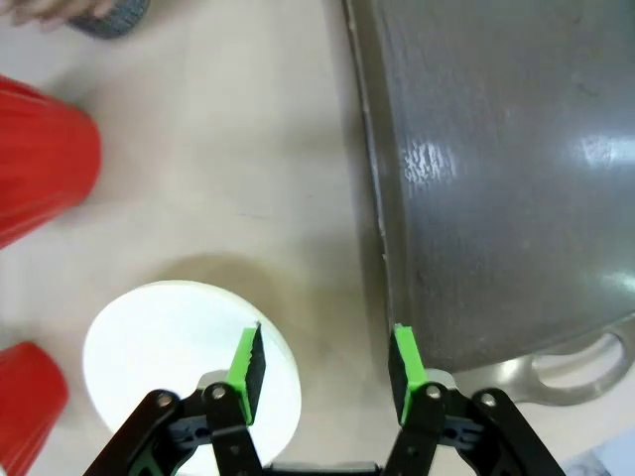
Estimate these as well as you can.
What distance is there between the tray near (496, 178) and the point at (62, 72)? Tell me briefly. Just about 27.1cm.
